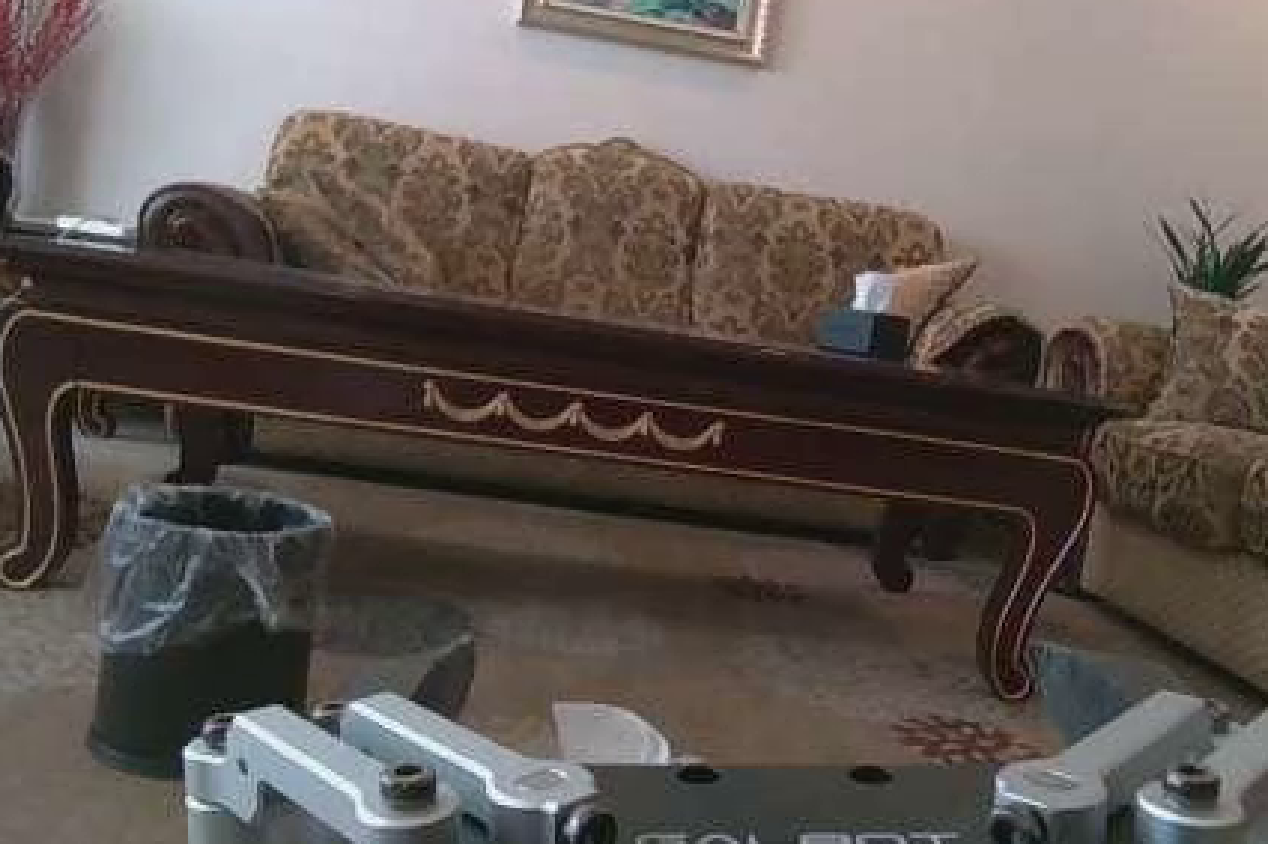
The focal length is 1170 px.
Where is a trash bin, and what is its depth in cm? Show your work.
Location: (213, 574)
Opposite edges: (98, 618), (307, 649)
Apparent size = √((307 - 98)² + (649 - 618)²) = 211 px
True size ≈ 21.0 cm
Depth = focal length × true size / apparent size = 1170 × 21.0 / 211 = 116.4 cm
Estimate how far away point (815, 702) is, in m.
1.741
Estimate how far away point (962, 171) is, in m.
3.895
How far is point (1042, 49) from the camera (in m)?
3.891
